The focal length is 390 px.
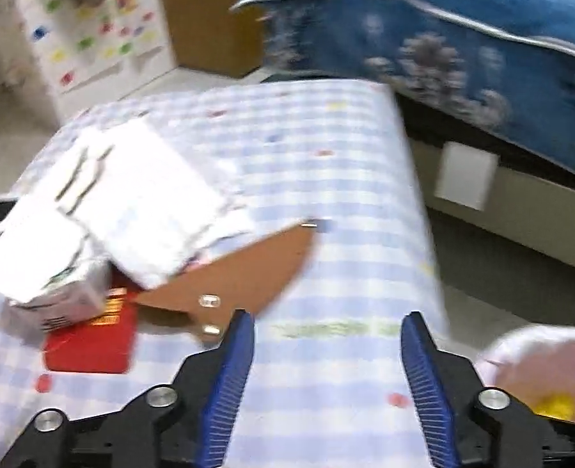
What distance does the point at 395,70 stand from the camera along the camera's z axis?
532 mm

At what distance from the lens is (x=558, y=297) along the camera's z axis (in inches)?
25.98

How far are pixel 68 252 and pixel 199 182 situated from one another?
0.388ft

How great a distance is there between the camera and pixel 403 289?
0.260m

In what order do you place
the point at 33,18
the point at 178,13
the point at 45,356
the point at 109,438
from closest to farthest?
the point at 109,438
the point at 45,356
the point at 33,18
the point at 178,13

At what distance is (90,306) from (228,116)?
0.272m

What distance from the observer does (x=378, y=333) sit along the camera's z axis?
0.762ft

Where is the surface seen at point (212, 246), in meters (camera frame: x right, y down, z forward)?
(-0.058, 0.009, 0.298)

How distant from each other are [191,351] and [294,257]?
9.5cm

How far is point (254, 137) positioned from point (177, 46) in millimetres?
1487

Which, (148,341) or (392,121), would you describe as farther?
(392,121)

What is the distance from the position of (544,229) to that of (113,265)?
2.025 feet

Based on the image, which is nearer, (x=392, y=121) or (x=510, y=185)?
(x=392, y=121)

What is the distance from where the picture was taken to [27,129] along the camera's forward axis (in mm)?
1564

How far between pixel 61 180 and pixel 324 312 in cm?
22.8

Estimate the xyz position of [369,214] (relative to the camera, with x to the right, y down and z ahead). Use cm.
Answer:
(6.4, -1.5, 30.5)

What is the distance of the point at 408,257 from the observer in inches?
11.15

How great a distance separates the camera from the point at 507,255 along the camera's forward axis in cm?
75.3

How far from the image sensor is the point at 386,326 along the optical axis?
23.6 cm

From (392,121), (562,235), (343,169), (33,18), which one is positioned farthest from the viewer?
(33,18)

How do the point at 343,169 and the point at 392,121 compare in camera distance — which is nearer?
the point at 343,169

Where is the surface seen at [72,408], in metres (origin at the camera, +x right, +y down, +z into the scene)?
(-0.142, 0.112, 0.212)

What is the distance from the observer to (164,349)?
0.239 m
